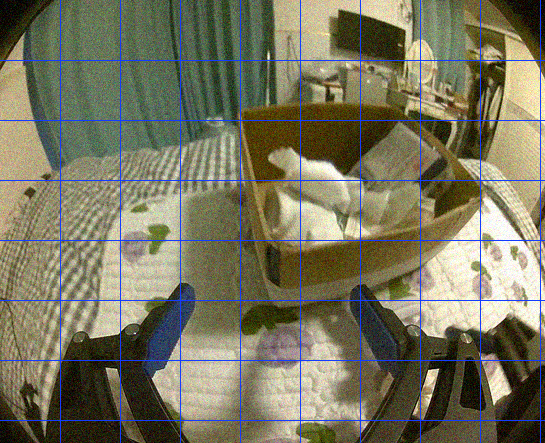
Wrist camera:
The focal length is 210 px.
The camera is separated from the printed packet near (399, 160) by 174 mm.
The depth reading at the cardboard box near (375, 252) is 110 mm.
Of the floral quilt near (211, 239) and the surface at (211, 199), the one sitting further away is the surface at (211, 199).
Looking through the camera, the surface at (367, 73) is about 1211 mm away.
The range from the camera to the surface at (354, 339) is 161 mm.
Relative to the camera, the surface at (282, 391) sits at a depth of 136 mm.
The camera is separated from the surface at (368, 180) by 203 mm.
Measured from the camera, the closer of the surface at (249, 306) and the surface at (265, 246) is the surface at (265, 246).
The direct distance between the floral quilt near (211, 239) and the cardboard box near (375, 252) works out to 175 mm.
